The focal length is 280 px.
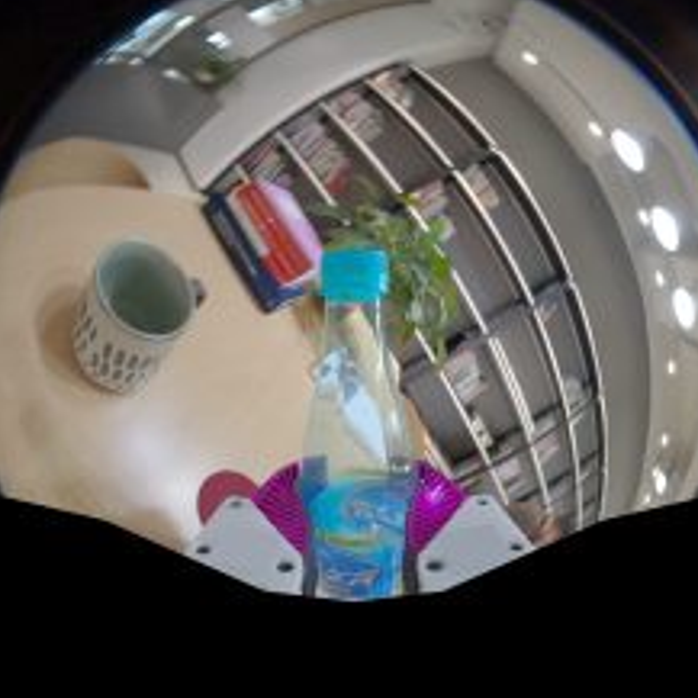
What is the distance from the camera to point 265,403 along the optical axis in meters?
0.353

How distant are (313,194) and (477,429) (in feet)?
7.582

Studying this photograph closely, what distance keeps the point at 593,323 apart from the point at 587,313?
5.32 inches

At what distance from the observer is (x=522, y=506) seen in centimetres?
120.5

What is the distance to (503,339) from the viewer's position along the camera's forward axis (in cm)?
201.6

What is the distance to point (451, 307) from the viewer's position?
755 millimetres

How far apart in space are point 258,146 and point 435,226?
6.511 ft

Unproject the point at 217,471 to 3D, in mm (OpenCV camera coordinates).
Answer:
(-129, 119, 233)

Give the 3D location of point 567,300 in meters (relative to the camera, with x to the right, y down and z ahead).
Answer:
(1.790, -0.393, 1.752)

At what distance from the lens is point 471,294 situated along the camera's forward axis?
1.981 meters

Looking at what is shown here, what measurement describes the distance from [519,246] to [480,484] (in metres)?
2.311

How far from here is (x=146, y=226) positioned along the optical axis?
281 millimetres

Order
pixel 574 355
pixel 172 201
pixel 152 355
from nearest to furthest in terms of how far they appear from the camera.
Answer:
pixel 152 355, pixel 172 201, pixel 574 355

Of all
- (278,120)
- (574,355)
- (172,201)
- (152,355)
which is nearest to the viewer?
(152,355)

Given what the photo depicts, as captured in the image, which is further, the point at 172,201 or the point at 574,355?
the point at 574,355

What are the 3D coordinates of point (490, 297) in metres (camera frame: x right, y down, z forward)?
(1.092, -0.397, 1.955)

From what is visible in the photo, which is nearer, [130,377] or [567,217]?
[130,377]

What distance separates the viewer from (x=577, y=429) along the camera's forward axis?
2070mm

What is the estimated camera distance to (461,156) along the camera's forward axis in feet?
5.453

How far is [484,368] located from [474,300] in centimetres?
56.0

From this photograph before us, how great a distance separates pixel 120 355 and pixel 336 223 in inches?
82.89

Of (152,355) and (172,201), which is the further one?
(172,201)

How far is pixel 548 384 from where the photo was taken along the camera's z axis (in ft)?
6.678
